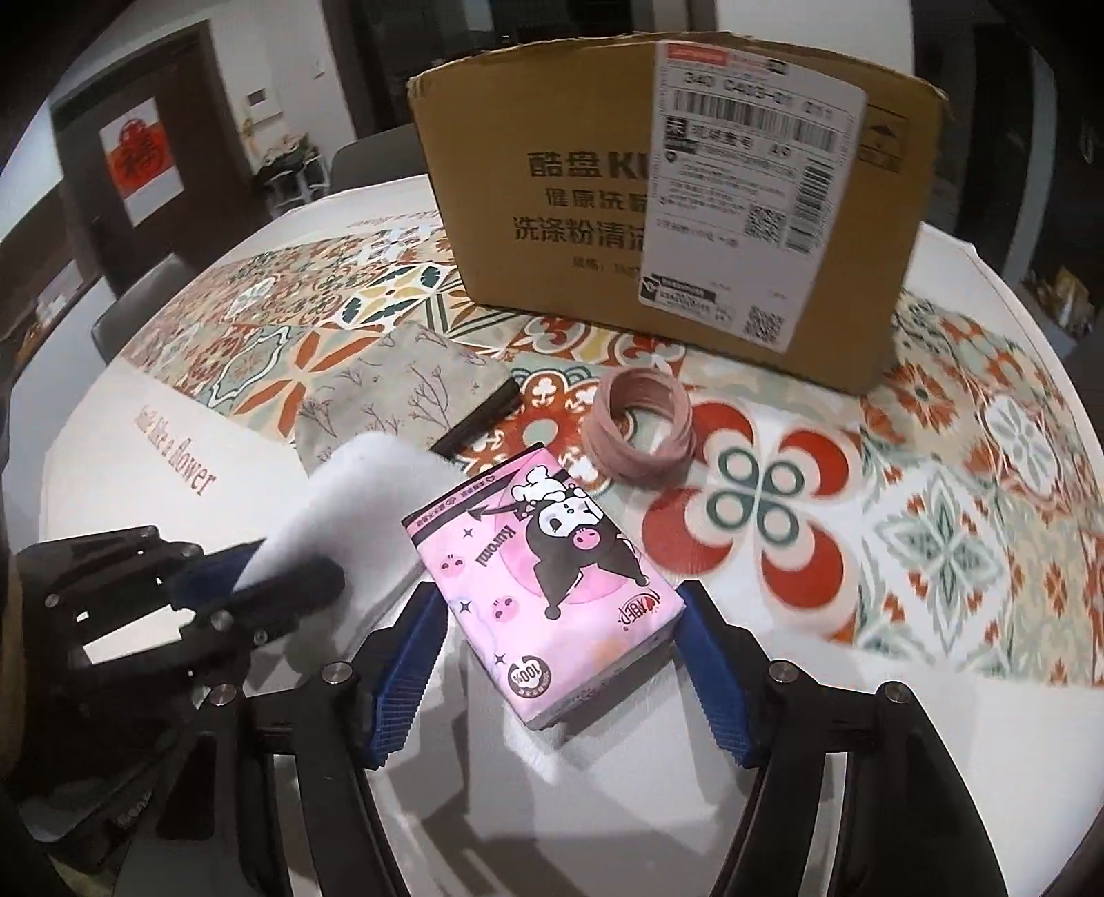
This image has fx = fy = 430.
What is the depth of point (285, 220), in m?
0.691
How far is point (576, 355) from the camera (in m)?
0.206
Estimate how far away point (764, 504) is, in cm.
14.3
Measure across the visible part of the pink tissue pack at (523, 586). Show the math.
True span ~ 4.8 cm
Edges: (463, 631), (613, 522)
Apparent span = sqrt((613 - 463)**2 + (631 - 522)**2) = 185 px
